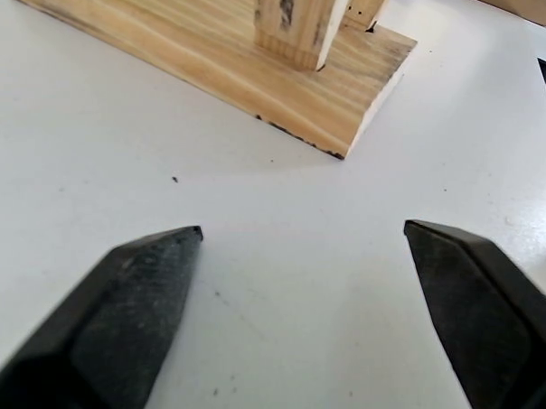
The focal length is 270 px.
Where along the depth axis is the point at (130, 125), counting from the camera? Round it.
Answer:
14 cm
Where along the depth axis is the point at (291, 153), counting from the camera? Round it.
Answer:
14 cm
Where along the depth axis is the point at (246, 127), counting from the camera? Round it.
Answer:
15 cm
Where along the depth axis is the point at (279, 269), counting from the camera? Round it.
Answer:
10 cm
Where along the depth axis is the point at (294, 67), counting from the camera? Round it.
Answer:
15 cm
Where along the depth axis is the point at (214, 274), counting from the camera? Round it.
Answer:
10 cm
